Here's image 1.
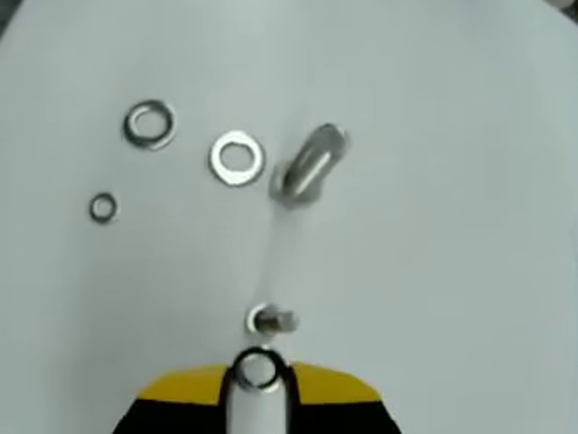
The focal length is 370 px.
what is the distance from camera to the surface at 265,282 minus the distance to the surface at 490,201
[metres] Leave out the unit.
-0.067
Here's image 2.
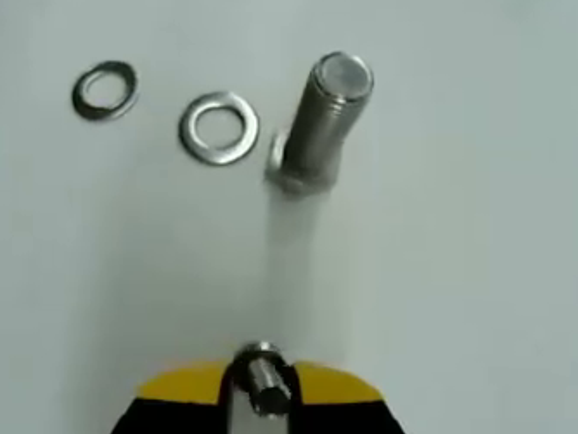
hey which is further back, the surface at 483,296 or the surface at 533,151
surface at 533,151
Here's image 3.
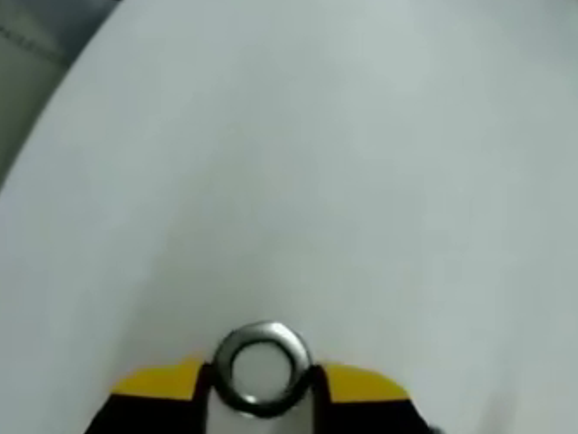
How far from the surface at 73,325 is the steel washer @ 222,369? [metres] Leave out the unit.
0.061
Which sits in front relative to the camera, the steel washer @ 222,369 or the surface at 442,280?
steel washer @ 222,369
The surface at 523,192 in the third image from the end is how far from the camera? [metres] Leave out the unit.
0.297
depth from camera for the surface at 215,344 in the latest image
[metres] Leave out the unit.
0.126
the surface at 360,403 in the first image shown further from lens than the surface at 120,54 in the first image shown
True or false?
false
